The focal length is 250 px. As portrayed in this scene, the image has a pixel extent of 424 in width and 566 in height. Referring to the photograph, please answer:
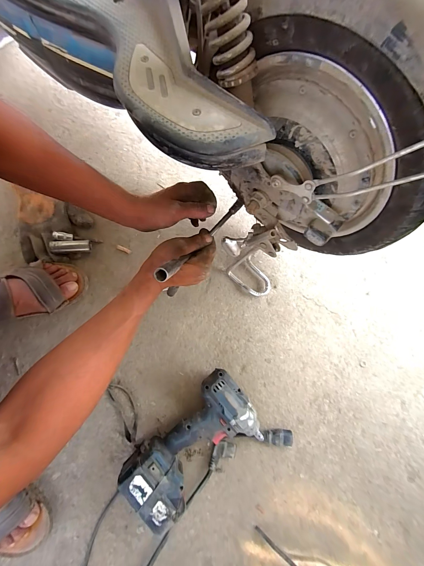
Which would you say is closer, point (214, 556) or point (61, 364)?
point (61, 364)

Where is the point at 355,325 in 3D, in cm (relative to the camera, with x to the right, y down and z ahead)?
(30.6, 9.0, 53.0)

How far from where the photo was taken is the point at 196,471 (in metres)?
0.45

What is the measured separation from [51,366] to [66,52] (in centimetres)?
42.1

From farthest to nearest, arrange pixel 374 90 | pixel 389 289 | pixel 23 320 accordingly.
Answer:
pixel 389 289 → pixel 23 320 → pixel 374 90

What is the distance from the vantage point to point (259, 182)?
324 mm

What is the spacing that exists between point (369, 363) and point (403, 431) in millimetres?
131

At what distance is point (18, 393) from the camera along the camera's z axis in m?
0.27

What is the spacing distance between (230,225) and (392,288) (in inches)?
15.09

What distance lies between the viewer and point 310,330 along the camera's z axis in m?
0.53

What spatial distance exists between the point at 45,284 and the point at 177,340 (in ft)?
0.93

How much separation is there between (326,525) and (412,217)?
1.694ft

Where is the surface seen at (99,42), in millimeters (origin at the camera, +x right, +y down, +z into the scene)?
(-143, -307, 316)

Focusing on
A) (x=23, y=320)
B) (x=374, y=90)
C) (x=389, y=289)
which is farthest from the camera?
(x=389, y=289)

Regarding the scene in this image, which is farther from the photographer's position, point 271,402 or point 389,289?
point 389,289

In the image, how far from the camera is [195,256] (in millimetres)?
366

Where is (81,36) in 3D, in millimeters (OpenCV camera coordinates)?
(-170, -320, 323)

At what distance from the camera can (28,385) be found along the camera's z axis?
0.27 meters

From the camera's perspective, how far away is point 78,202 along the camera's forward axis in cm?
35.5

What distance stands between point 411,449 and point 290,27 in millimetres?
666

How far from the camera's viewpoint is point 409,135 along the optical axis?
0.733ft

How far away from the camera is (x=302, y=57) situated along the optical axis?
0.24m

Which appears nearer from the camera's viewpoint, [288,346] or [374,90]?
[374,90]
